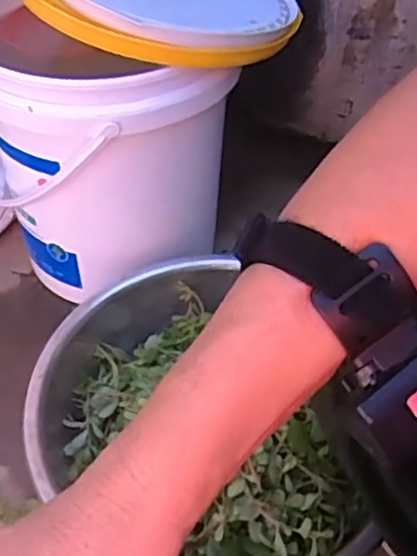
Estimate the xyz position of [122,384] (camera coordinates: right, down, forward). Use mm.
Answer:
(-90, 110, 708)

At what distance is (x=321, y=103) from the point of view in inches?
39.00

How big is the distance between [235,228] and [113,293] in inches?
10.92

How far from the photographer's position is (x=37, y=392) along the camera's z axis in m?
0.642

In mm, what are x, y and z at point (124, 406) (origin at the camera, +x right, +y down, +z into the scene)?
(-84, 127, 685)

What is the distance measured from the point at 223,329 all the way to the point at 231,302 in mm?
14

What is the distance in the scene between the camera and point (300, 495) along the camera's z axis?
59.0 centimetres

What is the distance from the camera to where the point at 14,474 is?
2.325 ft

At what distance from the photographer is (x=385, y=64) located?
888mm

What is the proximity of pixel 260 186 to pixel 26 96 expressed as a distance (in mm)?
423

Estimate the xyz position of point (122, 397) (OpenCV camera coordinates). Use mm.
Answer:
(-88, 121, 695)

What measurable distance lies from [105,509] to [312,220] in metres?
0.128

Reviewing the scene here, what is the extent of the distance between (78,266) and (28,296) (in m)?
0.112

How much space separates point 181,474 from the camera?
23.9cm

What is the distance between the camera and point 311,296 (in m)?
0.255

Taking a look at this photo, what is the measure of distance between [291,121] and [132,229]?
42.5cm

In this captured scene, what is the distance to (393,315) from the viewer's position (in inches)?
10.17

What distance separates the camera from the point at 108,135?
63.7 cm
